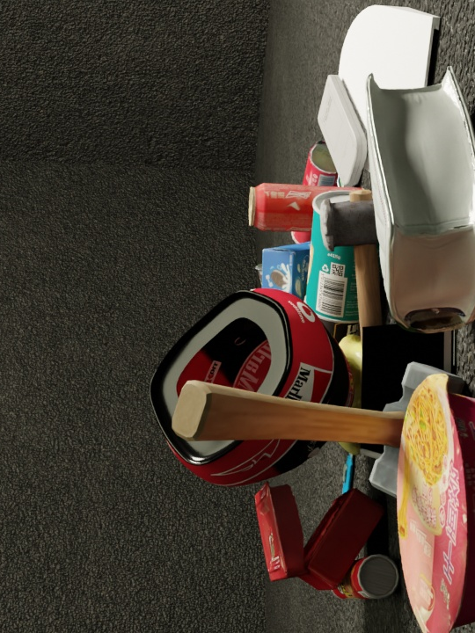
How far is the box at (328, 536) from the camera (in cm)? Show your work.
Edge pixels: (257, 515), (382, 515)
Real size across the view ≈ 16.6 cm
Apparent size = 382 − 257 = 125 px
Focal length ≈ 810 px
Depth = focal length × real size / apparent size = 810 × 16.6 / 125 = 107.6 cm
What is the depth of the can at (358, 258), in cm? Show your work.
Edge pixels: (337, 191), (345, 324)
Real size across the view ≈ 17.3 cm
Apparent size = √((345 − 337)² + (324 − 191)²) = 133 px
Depth = focal length × real size / apparent size = 810 × 17.3 / 133 = 105.4 cm
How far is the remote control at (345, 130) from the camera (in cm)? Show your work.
Edge pixels: (326, 79), (359, 181)
Real size across the view ≈ 13.9 cm
Apparent size = √((359 − 326)² + (181 − 79)²) = 107 px
Depth = focal length × real size / apparent size = 810 × 13.9 / 107 = 105.2 cm
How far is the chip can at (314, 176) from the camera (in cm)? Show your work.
Edge pixels: (323, 140), (301, 243)
Real size across the view ≈ 18.3 cm
Apparent size = √((323 − 301)² + (243 − 140)²) = 105 px
Depth = focal length × real size / apparent size = 810 × 18.3 / 105 = 141.2 cm
